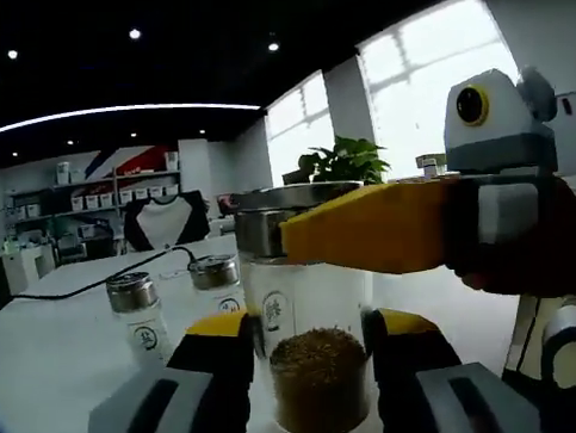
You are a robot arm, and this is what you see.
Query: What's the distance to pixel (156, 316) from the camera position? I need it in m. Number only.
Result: 0.171
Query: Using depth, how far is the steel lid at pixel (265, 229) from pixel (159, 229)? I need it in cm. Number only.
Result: 124.1
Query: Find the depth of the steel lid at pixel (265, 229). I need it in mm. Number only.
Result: 85
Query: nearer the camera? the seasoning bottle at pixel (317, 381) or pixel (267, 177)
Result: seasoning bottle at pixel (317, 381)
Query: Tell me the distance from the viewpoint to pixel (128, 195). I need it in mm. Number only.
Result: 4095
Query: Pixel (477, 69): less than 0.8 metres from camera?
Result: no
